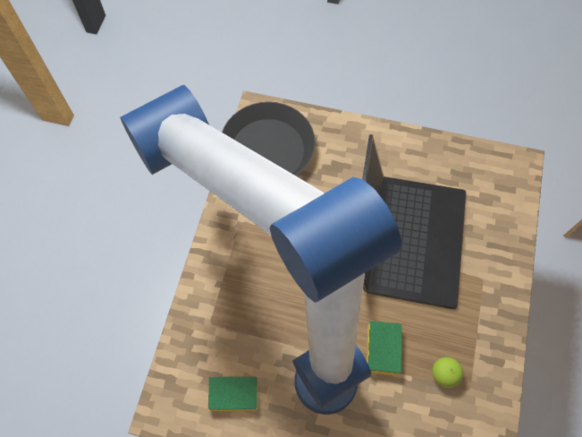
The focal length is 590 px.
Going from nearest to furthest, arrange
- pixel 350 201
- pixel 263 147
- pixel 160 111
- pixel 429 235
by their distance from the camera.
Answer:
pixel 350 201 < pixel 160 111 < pixel 429 235 < pixel 263 147

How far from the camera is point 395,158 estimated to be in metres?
1.522

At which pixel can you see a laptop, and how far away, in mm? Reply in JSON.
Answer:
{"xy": [422, 236], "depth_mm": 1421}

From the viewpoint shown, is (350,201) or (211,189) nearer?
(350,201)

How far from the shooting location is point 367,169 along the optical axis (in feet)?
4.255

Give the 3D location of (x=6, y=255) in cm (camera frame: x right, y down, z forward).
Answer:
(-106.7, 13.9, 215.5)

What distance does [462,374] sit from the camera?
1.262m

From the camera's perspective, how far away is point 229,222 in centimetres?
144.3

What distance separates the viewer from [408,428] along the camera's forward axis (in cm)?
125.9

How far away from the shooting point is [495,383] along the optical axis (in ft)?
4.267

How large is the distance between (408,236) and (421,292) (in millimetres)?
137

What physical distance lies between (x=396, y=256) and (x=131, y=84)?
1561mm

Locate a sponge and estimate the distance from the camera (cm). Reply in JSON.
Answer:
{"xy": [384, 347], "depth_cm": 128.6}

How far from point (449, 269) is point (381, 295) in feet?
0.557

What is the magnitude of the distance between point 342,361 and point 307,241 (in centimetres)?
41.0

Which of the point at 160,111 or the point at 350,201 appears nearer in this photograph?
the point at 350,201

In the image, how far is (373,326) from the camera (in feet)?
4.281

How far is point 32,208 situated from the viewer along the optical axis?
2236mm

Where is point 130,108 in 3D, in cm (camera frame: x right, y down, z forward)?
(-66.6, -45.7, 242.6)
